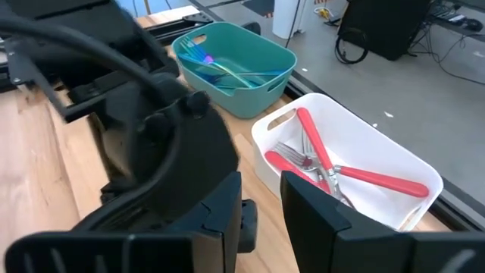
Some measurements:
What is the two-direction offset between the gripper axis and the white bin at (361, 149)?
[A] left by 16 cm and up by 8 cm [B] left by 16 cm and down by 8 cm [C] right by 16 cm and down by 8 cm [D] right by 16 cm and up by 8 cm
C
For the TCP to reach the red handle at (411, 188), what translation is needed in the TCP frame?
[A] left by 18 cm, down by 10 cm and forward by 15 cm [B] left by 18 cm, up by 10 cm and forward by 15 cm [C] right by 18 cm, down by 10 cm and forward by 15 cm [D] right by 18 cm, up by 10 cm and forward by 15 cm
C
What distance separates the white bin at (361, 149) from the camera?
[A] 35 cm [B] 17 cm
A
